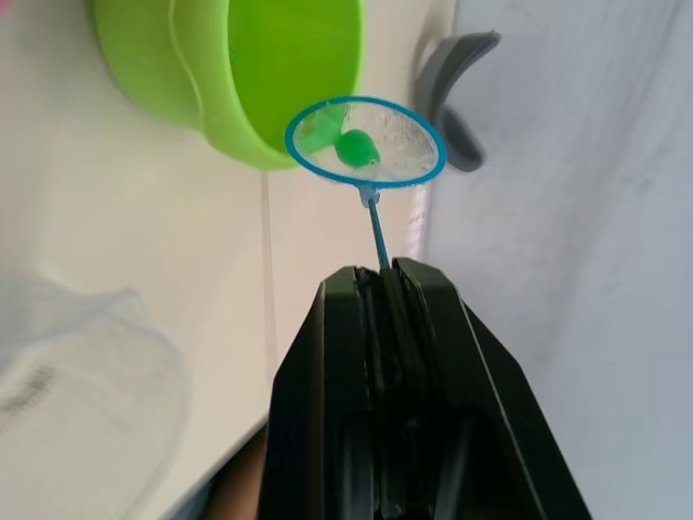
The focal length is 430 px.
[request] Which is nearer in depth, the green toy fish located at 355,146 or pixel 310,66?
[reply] The green toy fish located at 355,146.
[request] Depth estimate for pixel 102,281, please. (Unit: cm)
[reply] 20.5 cm.
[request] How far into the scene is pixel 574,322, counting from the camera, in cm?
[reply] 65.7 cm.
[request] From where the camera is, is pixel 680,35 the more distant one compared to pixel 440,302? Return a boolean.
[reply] True
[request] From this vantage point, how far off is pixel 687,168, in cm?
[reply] 51.0 cm.
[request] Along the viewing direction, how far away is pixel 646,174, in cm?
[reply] 53.4 cm.
